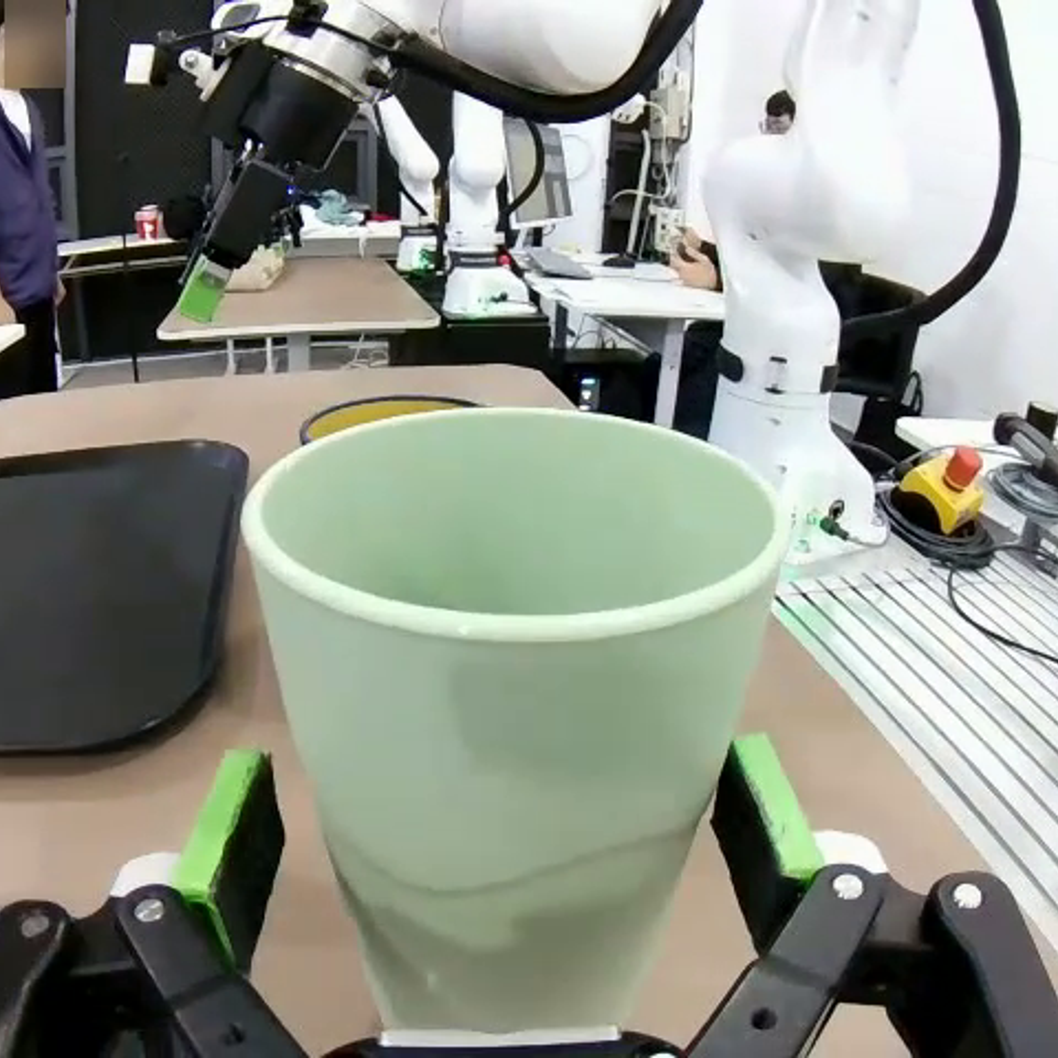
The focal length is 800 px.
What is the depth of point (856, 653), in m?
0.629
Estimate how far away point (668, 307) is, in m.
1.875
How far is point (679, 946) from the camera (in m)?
0.221
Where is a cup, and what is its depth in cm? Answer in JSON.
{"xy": [510, 662], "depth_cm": 8.3}
